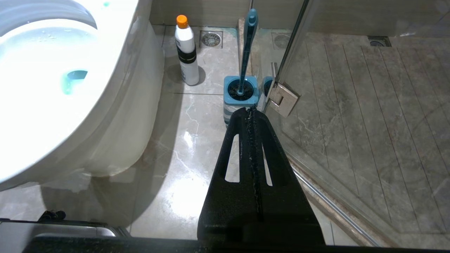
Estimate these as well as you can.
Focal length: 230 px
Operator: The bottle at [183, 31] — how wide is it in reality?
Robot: That'd be about 56 mm.
